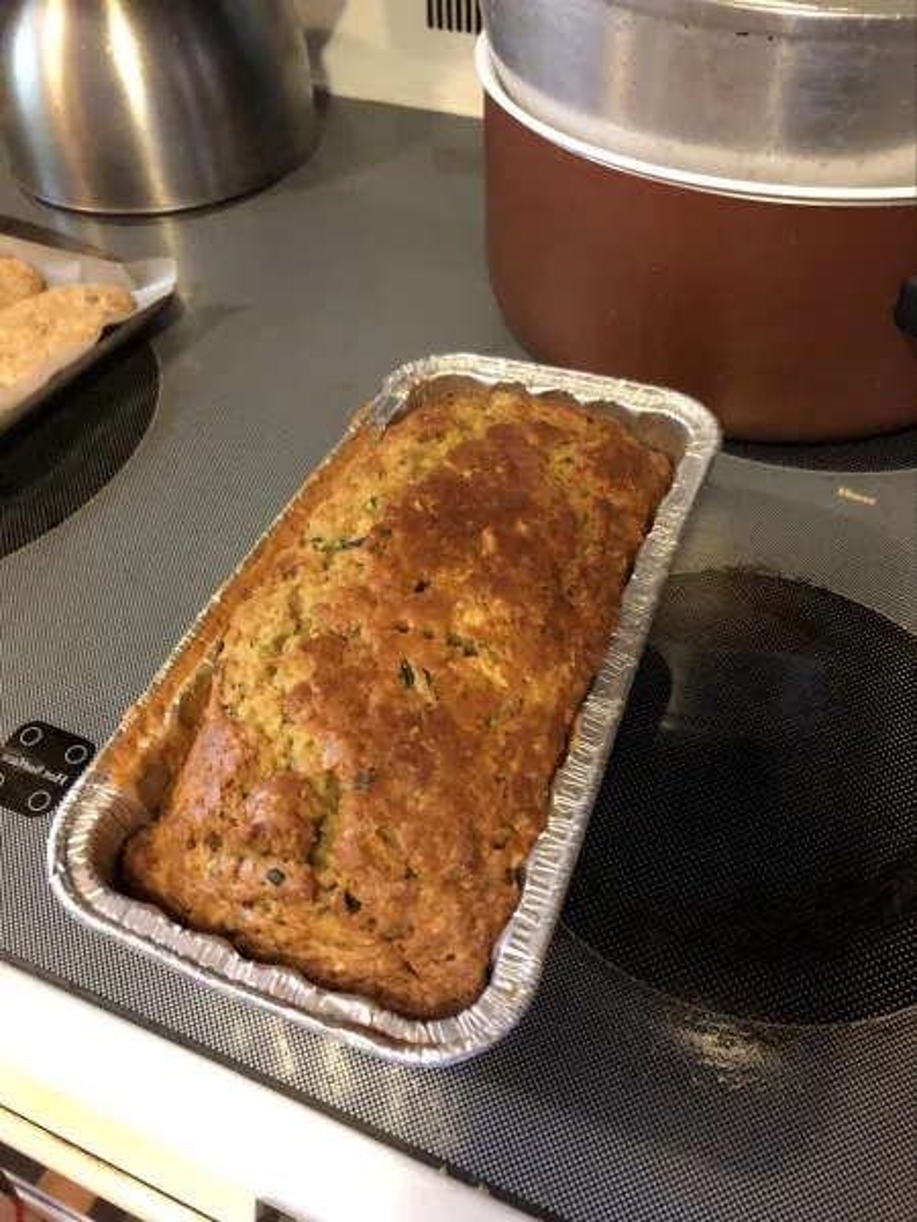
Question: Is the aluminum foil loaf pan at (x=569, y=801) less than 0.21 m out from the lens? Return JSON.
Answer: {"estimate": false}

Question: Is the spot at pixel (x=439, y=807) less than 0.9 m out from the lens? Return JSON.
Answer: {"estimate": true}

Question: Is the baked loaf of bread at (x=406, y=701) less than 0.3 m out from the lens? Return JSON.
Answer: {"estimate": false}

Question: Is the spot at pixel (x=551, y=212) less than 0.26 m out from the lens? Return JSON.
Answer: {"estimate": false}

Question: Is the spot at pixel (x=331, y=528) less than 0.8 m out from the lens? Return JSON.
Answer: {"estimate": true}

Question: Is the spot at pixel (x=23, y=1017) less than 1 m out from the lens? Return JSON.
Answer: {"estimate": true}

